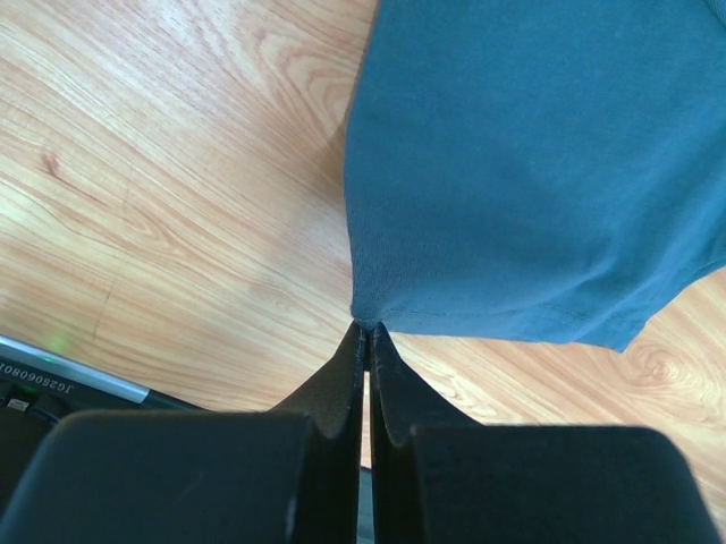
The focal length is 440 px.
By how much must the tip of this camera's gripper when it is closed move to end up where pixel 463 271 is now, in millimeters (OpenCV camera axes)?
(42, -22, 45)

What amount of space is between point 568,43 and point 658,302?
5.84 inches

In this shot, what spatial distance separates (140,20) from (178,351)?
141mm

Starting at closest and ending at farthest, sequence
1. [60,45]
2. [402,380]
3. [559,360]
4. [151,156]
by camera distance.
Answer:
1. [402,380]
2. [60,45]
3. [151,156]
4. [559,360]

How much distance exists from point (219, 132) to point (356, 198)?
0.056 meters

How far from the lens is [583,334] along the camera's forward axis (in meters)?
0.234

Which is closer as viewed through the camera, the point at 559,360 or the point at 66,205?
the point at 66,205

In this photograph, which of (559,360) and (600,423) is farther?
(559,360)

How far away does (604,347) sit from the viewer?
0.255 meters

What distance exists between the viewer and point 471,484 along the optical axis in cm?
3.0

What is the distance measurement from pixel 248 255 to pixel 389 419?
13.4cm

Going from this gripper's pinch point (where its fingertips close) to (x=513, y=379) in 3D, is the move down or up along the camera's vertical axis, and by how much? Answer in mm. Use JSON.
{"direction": "down", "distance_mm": 40}

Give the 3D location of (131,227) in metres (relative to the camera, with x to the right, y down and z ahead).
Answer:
(-0.095, -0.019, 0.175)

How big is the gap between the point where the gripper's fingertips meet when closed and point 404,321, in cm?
6.0

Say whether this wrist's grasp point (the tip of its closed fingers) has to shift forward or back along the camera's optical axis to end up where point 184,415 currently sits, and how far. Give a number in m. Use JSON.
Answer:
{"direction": "back", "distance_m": 0.115}

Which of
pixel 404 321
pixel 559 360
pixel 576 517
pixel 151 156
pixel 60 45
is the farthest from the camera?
pixel 559 360

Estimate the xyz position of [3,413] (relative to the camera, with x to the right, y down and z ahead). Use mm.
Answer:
(-158, 60, 189)

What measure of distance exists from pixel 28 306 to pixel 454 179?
0.188 meters

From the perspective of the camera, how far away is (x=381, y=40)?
0.148m

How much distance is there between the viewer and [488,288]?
20.1cm

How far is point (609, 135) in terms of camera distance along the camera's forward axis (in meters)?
0.173

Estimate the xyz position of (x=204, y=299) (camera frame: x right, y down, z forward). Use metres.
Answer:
(-0.075, 0.011, 0.199)

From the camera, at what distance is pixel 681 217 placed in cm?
19.6

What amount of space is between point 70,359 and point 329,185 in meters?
0.149

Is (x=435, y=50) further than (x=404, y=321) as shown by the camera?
No

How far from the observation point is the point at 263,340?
217 mm

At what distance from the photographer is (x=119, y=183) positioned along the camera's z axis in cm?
16.5
